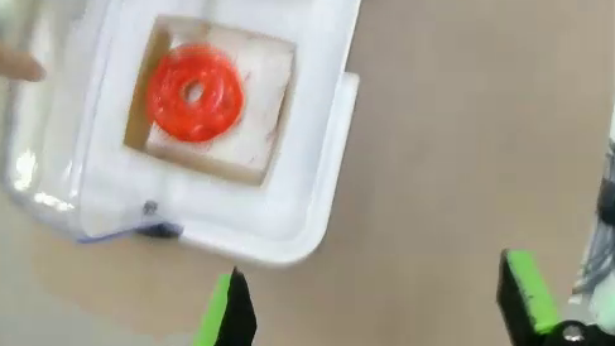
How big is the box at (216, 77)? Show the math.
Actual span ≈ 13.6 cm
Edge pixels: (192, 168), (230, 28)
Apparent span = √((230 − 192)² + (168 − 28)²) = 145 px
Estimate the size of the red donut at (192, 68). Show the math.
Actual span ≈ 8.8 cm
Edge pixels: (195, 44), (195, 142)
Apparent span = 142 − 44 = 98 px
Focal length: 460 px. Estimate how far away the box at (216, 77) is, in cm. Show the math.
Distance = focal length × actual span ÷ apparent span = 460 × 13.6 ÷ 145 = 43.1 cm
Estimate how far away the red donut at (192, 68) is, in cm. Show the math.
Distance = focal length × actual span ÷ apparent span = 460 × 8.8 ÷ 98 = 41.3 cm
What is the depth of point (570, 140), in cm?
40.1
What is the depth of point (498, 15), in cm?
40.9
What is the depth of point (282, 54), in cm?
41.5
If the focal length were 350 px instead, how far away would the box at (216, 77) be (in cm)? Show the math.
Distance = focal length × actual span ÷ apparent span = 350 × 13.6 ÷ 145 = 32.8 cm
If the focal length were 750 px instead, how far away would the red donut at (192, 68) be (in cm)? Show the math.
Distance = focal length × actual span ÷ apparent span = 750 × 8.8 ÷ 98 = 67.3 cm
